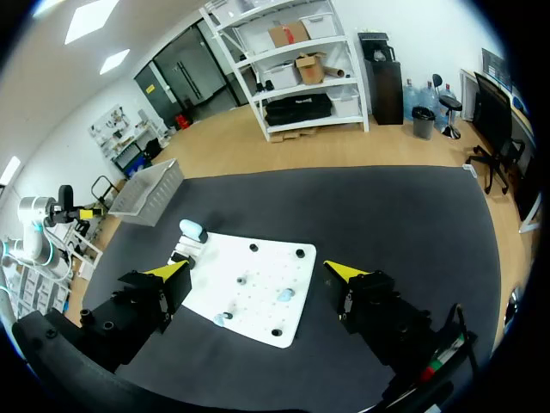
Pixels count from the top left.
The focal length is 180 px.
[request] Work out how far pixel (x=333, y=68) is from the camera's viewpoint. Measure in m. Tell me briefly.
[reply] Somewhere near 1.32 m.
[request] Answer this for the image: pixel (x=351, y=88) closer to the camera than pixel (x=375, y=182)? Reply YES or NO.
[reply] NO.
[request] camera to pixel (x=171, y=104) longer than camera to pixel (x=346, y=286)? Reply YES or NO.
[reply] YES.
[request] What distance is pixel (x=296, y=64) from the camera at? Measure in m. Tell me briefly.
[reply] Around 1.34 m.
[request] Work out how far pixel (x=162, y=77) is from the camera's viewpoint. Measure in m. Tell me briefly.
[reply] It's 3.13 m away.
[request] What's the length of the vector from pixel (x=346, y=286) to pixel (x=171, y=104)? Measure in m. Tell me briefly.
[reply] It comes to 5.06 m.
[request] Based on this photo, what's the distance between pixel (x=296, y=64) and pixel (x=333, y=68)? Measure in m. Tell me briefly.
[reply] Around 0.37 m, point to point.
